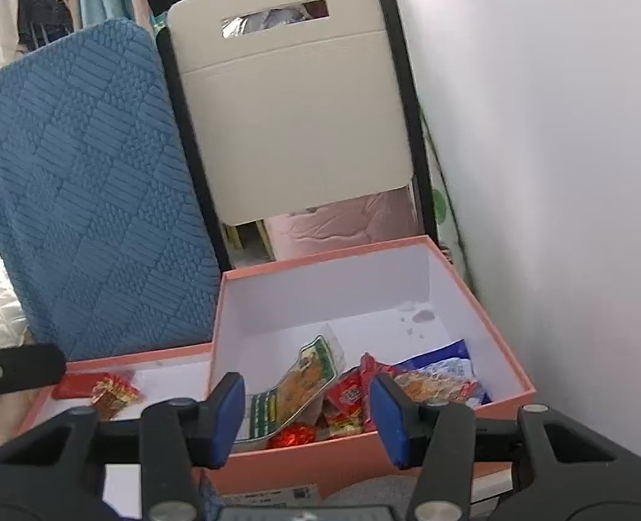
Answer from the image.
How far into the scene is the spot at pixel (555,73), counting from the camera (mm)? It's roughly 454 mm from the lens.
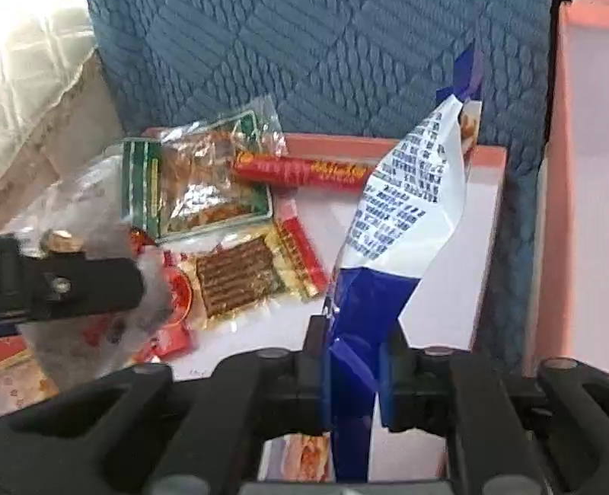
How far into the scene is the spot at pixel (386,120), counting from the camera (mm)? It's roughly 382 mm from the lens.
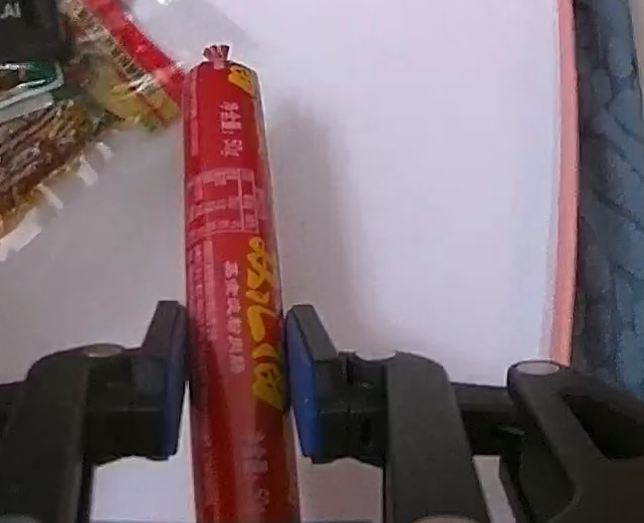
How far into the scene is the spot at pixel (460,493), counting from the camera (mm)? It's roughly 69 mm from the lens.
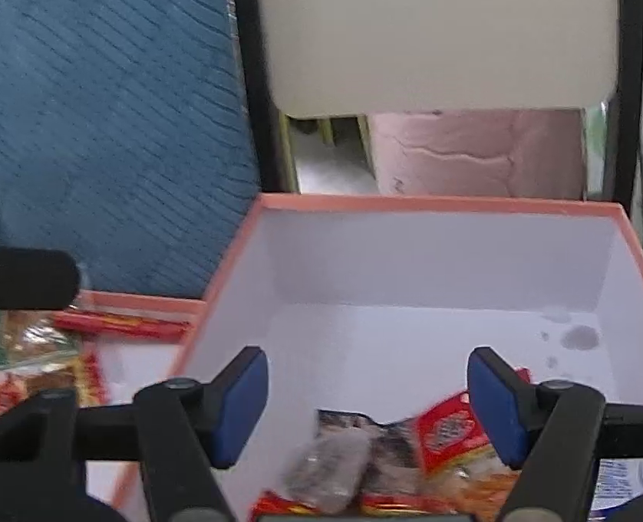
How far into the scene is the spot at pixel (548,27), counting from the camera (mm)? It's roughly 383 mm from the lens.
